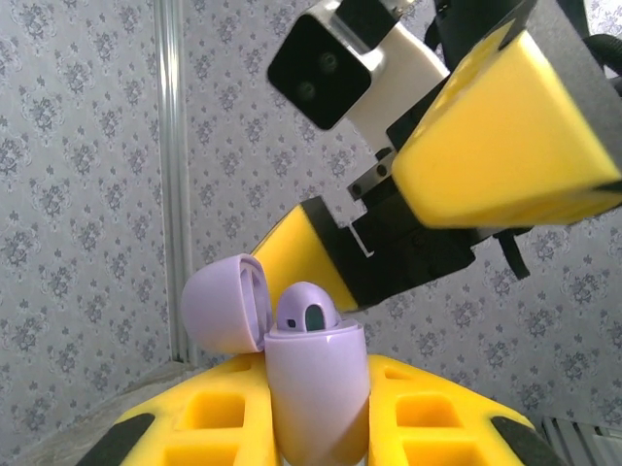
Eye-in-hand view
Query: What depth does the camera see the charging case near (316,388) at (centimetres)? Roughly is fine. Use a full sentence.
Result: The camera is separated from the charging case near (316,388) by 7 cm.
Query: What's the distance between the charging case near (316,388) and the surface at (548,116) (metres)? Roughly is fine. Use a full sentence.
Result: The 3D distance between the charging case near (316,388) and the surface at (548,116) comes to 0.07 m.
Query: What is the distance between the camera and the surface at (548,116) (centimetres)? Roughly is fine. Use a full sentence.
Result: The surface at (548,116) sits 7 cm from the camera.
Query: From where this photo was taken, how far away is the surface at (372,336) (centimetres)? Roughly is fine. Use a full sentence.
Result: The z-distance from the camera to the surface at (372,336) is 73 cm.
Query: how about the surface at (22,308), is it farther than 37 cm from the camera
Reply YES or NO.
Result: YES
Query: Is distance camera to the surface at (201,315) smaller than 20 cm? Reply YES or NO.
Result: YES
